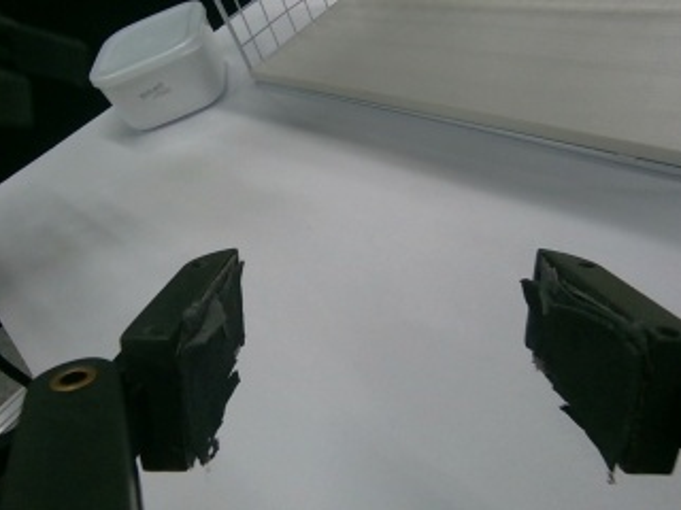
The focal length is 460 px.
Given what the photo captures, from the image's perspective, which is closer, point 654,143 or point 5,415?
point 654,143

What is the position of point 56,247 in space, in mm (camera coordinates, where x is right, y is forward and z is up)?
(-228, 373, 6)

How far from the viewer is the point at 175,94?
1.416 ft

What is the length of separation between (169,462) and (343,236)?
21.7 cm

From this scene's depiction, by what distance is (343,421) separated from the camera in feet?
0.688

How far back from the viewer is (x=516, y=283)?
226mm

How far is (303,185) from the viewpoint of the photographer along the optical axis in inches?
12.89

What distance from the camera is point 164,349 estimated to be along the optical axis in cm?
6.8

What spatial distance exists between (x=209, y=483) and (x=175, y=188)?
241 mm

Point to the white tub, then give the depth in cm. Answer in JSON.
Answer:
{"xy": [160, 64], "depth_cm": 41.2}

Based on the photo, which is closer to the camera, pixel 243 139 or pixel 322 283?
pixel 322 283

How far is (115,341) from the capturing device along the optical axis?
0.941 feet

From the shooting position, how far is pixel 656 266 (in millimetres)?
209

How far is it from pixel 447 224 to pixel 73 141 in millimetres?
426

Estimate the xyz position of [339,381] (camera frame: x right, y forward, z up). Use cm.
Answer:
(0.0, 22.3, -6.1)

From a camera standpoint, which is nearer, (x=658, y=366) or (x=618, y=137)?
(x=658, y=366)

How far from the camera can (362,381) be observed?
0.219m

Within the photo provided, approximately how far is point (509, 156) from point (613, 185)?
0.062 meters
